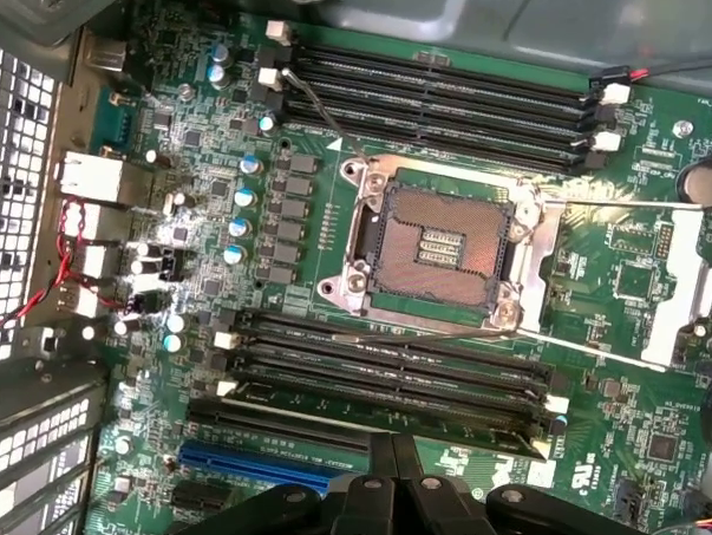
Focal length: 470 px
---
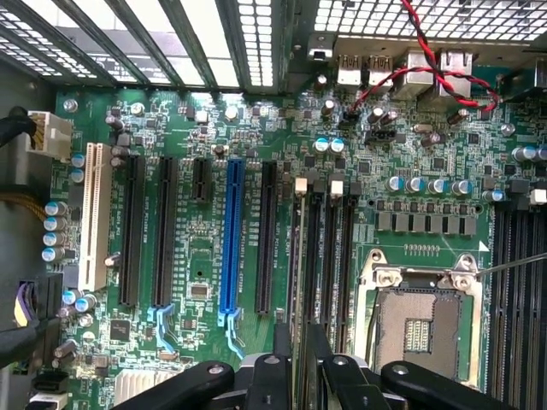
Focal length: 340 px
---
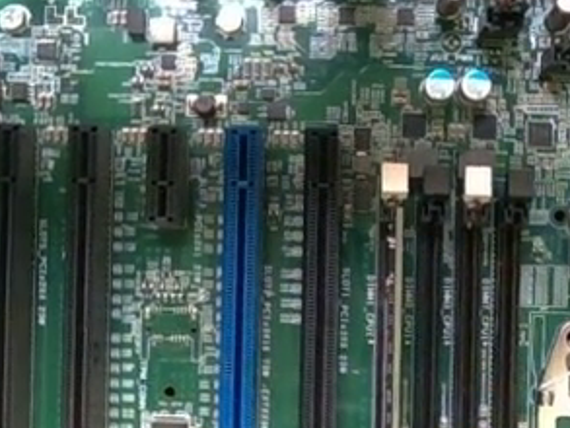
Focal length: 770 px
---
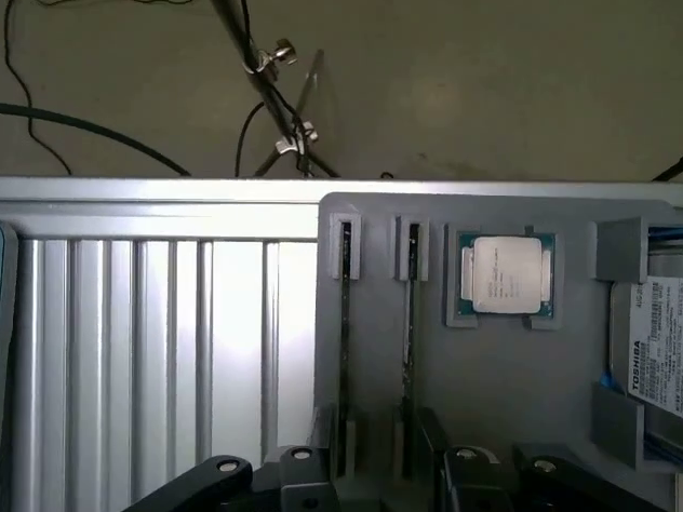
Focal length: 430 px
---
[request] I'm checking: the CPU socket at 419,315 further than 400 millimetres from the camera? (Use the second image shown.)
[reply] no
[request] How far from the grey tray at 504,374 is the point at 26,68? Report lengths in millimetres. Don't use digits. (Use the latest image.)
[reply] one thousand four hundred nine millimetres
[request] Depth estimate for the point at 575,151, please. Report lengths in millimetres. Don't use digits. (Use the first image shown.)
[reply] two hundred nine millimetres
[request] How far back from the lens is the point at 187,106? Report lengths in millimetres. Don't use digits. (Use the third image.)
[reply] two hundred nine millimetres
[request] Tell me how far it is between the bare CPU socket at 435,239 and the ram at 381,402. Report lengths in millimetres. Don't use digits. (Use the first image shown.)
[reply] seventy-nine millimetres
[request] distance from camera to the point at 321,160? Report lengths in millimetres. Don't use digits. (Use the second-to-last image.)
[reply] one hundred ninety-seven millimetres
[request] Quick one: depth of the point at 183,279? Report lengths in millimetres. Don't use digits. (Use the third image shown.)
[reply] two hundred seven millimetres
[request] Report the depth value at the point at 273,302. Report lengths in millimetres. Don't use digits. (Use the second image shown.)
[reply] two hundred six millimetres
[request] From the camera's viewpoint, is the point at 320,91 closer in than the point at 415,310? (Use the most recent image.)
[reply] no
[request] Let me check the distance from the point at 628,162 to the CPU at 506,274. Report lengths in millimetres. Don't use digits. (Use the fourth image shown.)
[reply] one thousand one hundred thirty-four millimetres
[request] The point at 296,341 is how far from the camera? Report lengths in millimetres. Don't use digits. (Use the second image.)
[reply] two hundred four millimetres
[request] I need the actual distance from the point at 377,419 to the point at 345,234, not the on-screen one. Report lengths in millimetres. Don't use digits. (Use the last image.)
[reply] one hundred nine millimetres
